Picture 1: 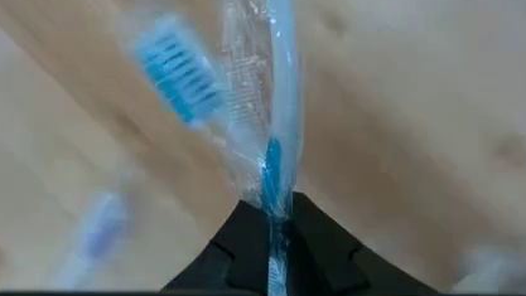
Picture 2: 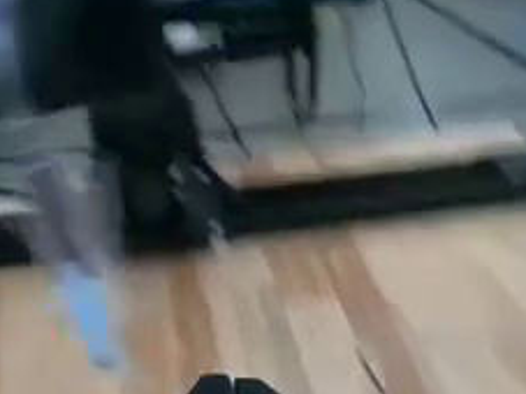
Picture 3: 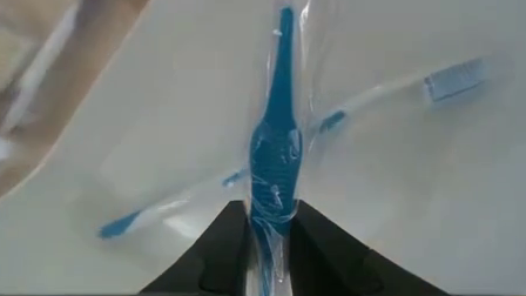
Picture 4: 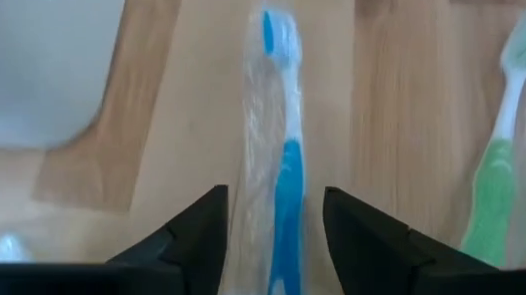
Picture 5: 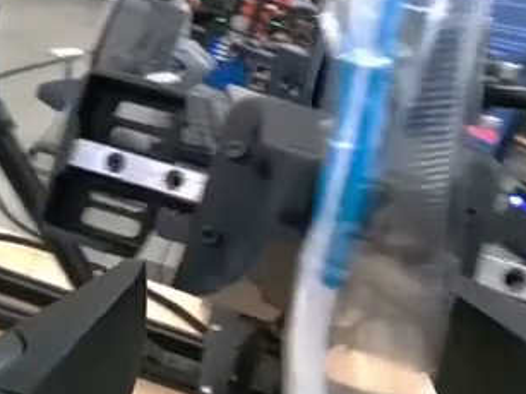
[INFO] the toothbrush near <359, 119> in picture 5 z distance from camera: 3.2 in
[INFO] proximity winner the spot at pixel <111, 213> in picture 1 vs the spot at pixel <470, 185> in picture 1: The spot at pixel <470, 185> in picture 1
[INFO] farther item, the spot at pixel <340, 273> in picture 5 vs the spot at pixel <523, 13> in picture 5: The spot at pixel <523, 13> in picture 5
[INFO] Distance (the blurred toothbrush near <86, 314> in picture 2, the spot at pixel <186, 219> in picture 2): 17.8 in
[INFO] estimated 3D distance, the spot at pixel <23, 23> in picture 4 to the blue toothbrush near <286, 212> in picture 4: 4.4 in
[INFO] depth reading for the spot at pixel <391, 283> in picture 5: 3.6 in
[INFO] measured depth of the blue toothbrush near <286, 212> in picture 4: 5.0 in
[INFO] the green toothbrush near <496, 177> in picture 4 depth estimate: 5.0 in
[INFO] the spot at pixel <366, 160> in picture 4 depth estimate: 5.2 in
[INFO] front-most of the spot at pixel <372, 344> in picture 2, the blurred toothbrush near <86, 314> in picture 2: The blurred toothbrush near <86, 314> in picture 2
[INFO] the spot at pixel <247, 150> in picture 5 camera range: 6.1 in
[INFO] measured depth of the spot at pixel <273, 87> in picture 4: 5.7 in
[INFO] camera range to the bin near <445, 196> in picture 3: 7.2 in
